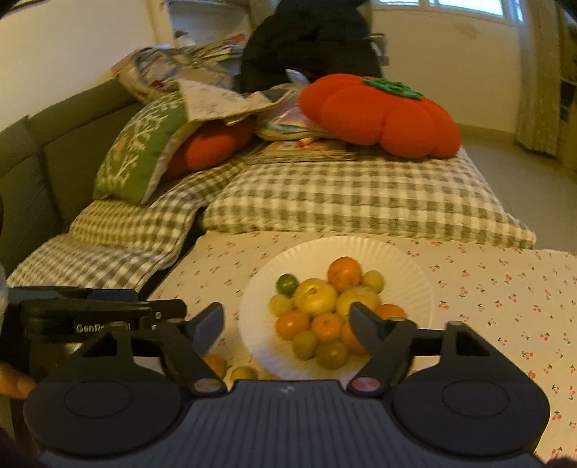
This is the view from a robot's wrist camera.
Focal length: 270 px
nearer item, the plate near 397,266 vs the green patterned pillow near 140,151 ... The plate.
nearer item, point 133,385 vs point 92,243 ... Point 133,385.
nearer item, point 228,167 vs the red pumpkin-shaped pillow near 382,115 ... The red pumpkin-shaped pillow near 382,115.
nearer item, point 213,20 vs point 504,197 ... Point 504,197.
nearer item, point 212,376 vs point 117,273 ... Point 212,376.
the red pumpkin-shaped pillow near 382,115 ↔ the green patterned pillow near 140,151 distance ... 489 millimeters.
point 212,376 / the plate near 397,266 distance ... 287 millimeters.
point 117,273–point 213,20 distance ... 2037 millimeters.
